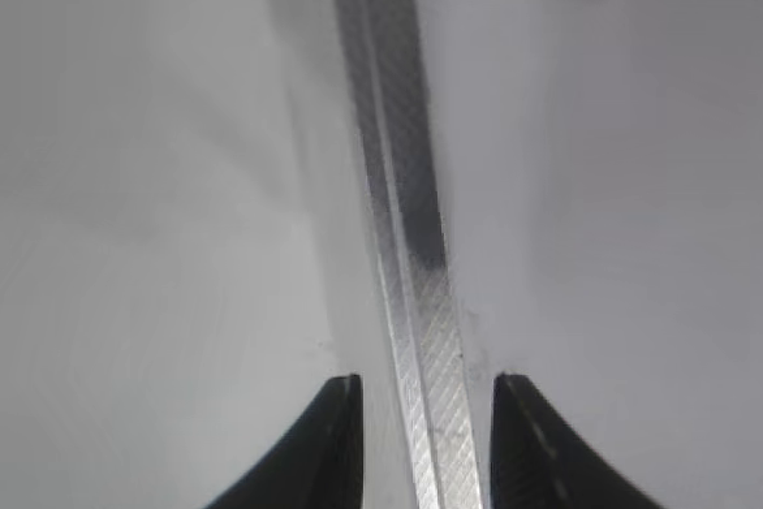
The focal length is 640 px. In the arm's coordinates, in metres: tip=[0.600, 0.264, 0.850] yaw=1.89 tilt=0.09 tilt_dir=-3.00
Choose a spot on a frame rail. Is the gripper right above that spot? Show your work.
Frame rail: at (417, 353)
Going straight down, the gripper lands at: (425, 339)
Offset right in the picture: about -0.002 m
Offset up in the picture: about -0.005 m
Picture right, in the arm's axes = (cos(yaw), sin(yaw)) = (cos(1.89), sin(1.89)) = (-0.314, 0.949)
Picture up, in the arm's axes = (-sin(yaw), cos(yaw)) = (-0.949, -0.314)
Move = offset right * picture right + offset up * picture up = -0.002 * (-0.314, 0.949) + (-0.005) * (-0.949, -0.314) = (0.005, 0.000) m
New position = tip + move = (0.600, 0.264) + (0.005, 0.000) = (0.605, 0.264) m
Length of the move = sqrt(0.005^2 + 0.000^2) = 0.005 m
Lined up (within 0.02 m)? 0.005 < 0.02, so yes
